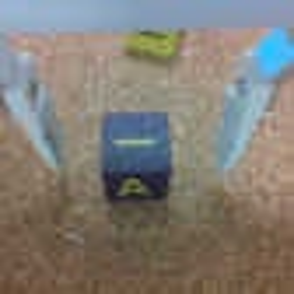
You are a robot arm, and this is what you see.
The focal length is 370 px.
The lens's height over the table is 197 mm.
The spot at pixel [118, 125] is 36 mm above the table.
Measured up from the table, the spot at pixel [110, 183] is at 23 mm.
